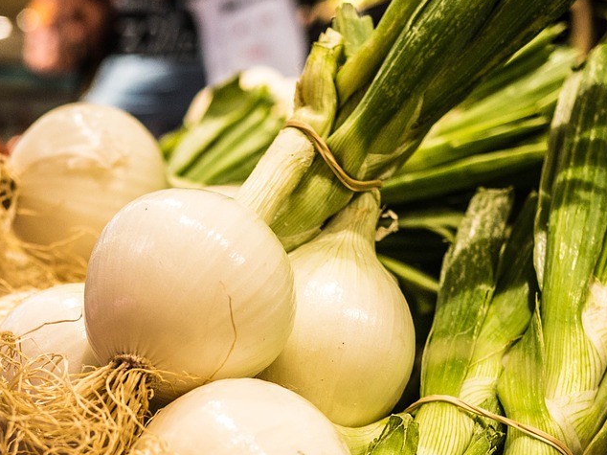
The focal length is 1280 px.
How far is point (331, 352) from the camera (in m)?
0.58
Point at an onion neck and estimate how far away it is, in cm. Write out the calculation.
Position in the image: (277, 173)
Edges: (251, 212), (303, 134)
Size in the image = sqrt((303 - 251)^2 + (212 - 134)^2) = 94 px
Actual size ≈ 4.5 cm
Distance from the camera = focal length * actual size / size in the image = 1280 * 4.5 / 94 = 61.3 cm
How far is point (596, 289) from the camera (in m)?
0.62
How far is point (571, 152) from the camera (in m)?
0.66
